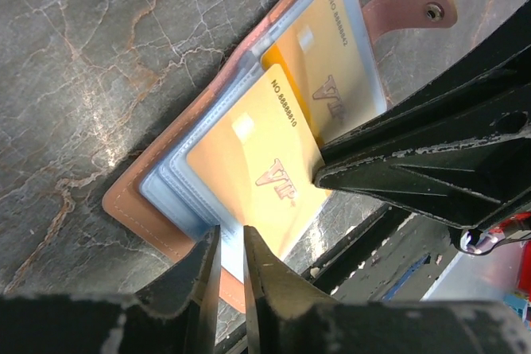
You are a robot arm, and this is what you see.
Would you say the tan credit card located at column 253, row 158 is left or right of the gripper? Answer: Pretty sure it's right.
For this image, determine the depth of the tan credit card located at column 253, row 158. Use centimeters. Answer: It's roughly 14.8 cm from the lens.
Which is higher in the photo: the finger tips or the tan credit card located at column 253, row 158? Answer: In the photo, the tan credit card located at column 253, row 158 appears higher than the finger tips.
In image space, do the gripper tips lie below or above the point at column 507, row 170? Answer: The gripper tips appear below the point at column 507, row 170 in the image.
